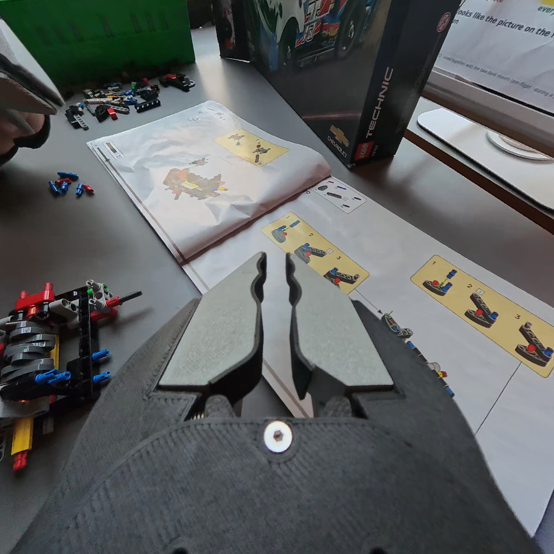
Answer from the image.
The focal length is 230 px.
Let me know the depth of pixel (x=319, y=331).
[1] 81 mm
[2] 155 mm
[1]
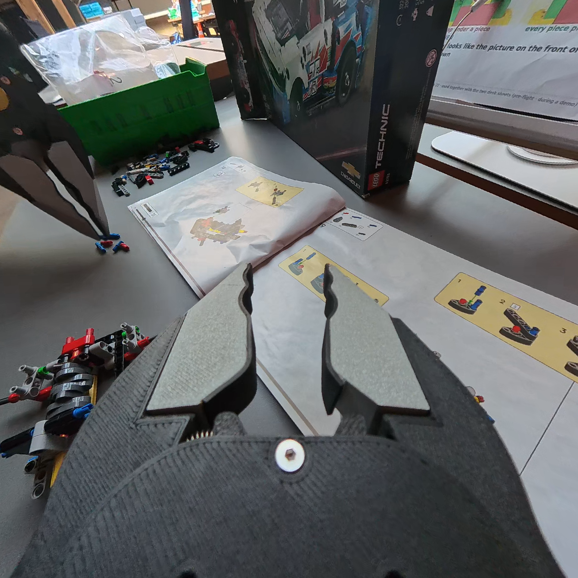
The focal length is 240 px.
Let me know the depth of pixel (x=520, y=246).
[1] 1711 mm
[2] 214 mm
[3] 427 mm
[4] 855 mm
[2]
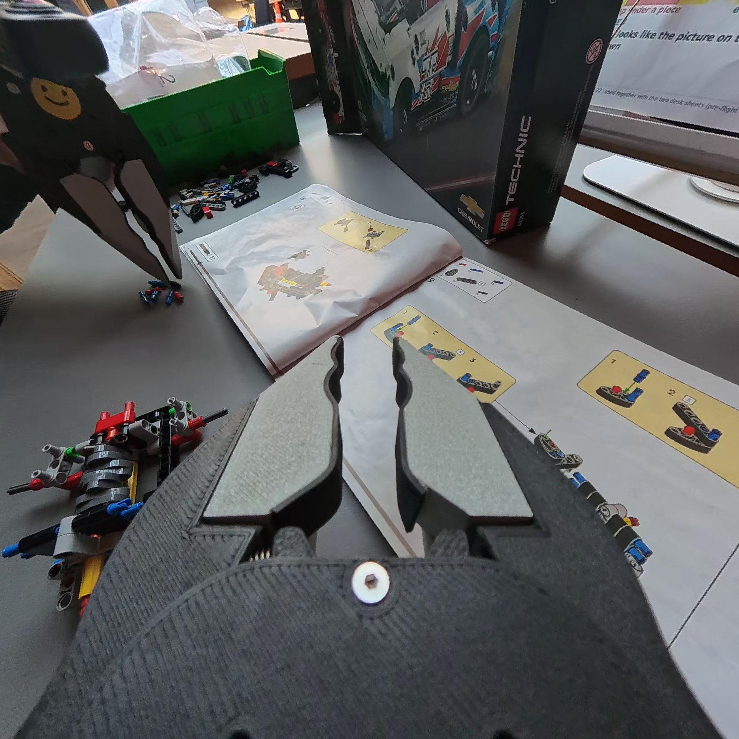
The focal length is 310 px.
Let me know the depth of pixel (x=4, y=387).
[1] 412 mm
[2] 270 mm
[2]
